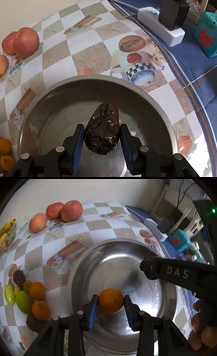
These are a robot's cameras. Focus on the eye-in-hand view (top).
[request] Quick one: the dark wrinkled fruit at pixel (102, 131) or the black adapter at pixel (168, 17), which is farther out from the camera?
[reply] The black adapter
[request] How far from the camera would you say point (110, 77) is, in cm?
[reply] 15.6 cm
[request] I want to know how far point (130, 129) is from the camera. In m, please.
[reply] 0.155 m
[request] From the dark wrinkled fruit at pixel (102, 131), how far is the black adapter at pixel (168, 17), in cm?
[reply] 22.1 cm
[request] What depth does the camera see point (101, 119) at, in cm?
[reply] 10.9 cm
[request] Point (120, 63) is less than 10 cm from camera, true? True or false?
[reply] False
